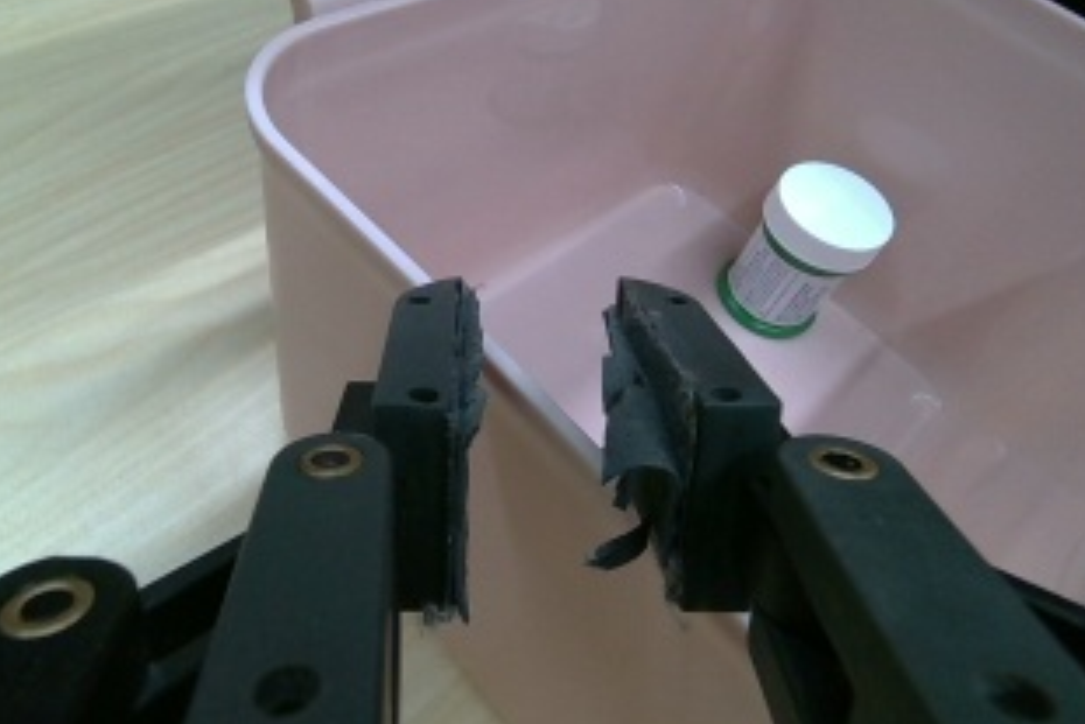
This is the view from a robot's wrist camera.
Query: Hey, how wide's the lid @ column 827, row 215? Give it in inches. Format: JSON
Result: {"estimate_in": 1.5}
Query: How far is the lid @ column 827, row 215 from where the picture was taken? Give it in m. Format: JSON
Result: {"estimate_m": 0.248}
